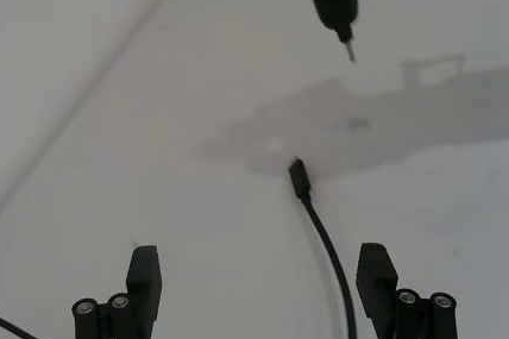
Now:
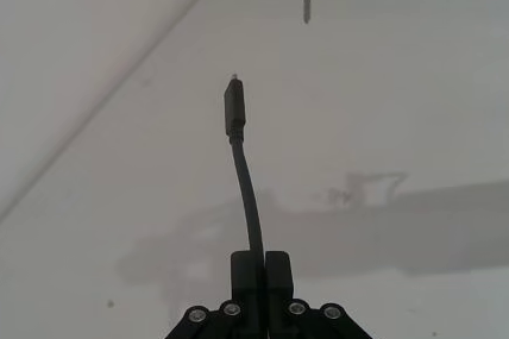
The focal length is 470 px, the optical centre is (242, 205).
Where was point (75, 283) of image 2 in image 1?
[100, 225]
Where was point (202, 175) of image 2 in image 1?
[218, 113]
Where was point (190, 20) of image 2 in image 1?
out of view
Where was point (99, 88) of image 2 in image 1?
[113, 37]
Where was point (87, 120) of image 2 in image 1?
[103, 70]
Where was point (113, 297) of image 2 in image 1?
[136, 236]
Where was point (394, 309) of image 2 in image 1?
[415, 229]
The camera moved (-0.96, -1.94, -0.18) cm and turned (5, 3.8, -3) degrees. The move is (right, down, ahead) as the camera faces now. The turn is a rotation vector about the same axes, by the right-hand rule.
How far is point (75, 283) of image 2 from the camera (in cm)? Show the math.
Same point in image 1: (100, 225)
Lens distortion: small
With the camera's turn undone = (100, 225) rotated by (-5, -3.8, 3) degrees = (62, 259)
Disparity in y = 259 - 283 = -24 px
Pixels from centre = 259 - 205 = 54 px
Depth = (focal length × move down - pixels from centre × move ahead) / disparity = (470 × (-1.94) - 54 × (-0.18)) / (-24) = (-911.8 - (-9.72)) / (-24) = -902.08 / (-24) = 37.6 cm
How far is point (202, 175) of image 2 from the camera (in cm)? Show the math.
Same point in image 1: (218, 113)
Lens distortion: small
With the camera's turn undone = (218, 113) rotated by (-5, -3.8, 3) degrees = (191, 153)
Disparity in y = 153 - 175 = -22 px
Pixels from centre = 153 - 205 = -52 px
Depth = (focal length × move down - pixels from centre × move ahead) / disparity = (470 × (-1.94) - (-52) × (-0.18)) / (-22) = (-911.8 - 9.36) / (-22) = -921.16 / (-22) = 41.9 cm
